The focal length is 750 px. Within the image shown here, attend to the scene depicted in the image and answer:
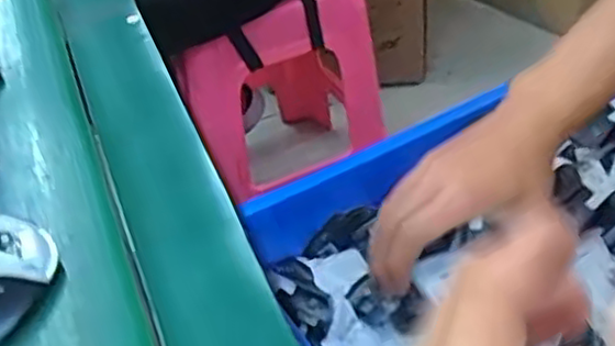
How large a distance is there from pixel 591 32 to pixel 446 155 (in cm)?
12.0

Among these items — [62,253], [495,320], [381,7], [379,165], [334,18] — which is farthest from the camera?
[381,7]

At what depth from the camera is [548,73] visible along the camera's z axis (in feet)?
1.627

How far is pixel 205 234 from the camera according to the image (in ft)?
1.187

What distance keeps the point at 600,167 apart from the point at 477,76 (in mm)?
864

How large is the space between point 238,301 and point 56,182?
0.129m

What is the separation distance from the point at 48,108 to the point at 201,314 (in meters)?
0.193

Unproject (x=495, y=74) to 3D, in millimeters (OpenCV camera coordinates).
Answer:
(435, -229, 1742)

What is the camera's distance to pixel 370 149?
882 mm

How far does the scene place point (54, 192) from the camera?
1.253 feet

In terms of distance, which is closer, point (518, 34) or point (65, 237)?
point (65, 237)

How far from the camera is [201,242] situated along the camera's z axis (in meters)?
0.358

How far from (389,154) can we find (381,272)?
41.1 centimetres

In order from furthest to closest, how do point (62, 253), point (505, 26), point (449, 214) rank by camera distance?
1. point (505, 26)
2. point (449, 214)
3. point (62, 253)

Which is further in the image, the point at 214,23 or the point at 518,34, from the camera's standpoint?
the point at 518,34

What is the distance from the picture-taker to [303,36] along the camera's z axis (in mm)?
1105

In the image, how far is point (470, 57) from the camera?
1.709 meters

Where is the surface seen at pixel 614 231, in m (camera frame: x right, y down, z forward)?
(0.329, 0.062, 0.817)

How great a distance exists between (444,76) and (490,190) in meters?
1.223

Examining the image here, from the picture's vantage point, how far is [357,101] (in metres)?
1.305

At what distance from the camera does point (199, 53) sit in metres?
1.017

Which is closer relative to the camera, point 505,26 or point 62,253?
point 62,253

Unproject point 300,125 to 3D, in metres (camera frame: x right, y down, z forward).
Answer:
(-0.016, -0.107, 1.692)
